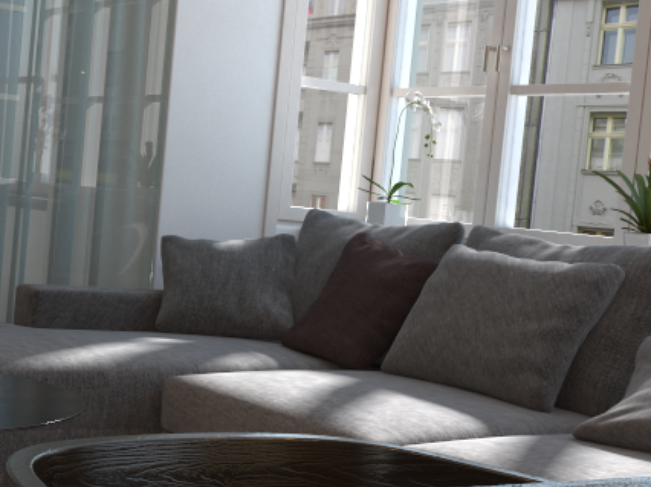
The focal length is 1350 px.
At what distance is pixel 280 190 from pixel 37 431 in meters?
1.95

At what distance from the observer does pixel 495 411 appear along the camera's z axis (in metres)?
3.28

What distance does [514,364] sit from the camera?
11.3ft

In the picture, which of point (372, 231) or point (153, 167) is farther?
point (153, 167)

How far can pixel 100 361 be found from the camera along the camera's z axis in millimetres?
3620

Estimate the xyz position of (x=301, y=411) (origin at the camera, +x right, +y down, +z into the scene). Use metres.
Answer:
(-0.06, 0.40, 3.17)

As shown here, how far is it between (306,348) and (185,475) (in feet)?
9.38

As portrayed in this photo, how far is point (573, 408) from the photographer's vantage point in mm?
3457

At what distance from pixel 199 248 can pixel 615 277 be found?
1.60 meters

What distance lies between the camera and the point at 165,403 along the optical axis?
3.60 m

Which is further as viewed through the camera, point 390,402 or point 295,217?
point 295,217

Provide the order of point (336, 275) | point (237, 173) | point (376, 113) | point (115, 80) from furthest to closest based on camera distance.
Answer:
point (376, 113), point (237, 173), point (115, 80), point (336, 275)

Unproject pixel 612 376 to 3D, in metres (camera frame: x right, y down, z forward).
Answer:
(0.72, 0.34, 3.40)

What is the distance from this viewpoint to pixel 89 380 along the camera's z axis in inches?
139

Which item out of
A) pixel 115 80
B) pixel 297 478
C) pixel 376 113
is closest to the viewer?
pixel 297 478

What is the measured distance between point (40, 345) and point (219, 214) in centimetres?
145

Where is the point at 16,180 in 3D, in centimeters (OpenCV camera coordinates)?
(-105, -21, 459)

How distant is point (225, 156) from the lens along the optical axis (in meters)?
5.05

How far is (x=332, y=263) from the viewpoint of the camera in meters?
4.44

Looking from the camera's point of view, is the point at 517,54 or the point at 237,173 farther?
the point at 517,54

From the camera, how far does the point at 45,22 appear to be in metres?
4.61

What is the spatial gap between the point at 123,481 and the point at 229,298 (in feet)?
10.5

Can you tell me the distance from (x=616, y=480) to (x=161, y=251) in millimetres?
3550
